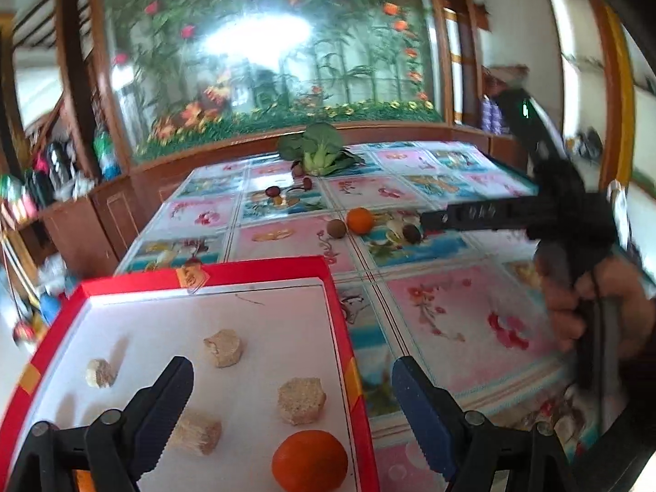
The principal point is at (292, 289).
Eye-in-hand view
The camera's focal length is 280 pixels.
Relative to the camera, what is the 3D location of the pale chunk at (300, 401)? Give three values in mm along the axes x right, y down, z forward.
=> (5, 60, 137)
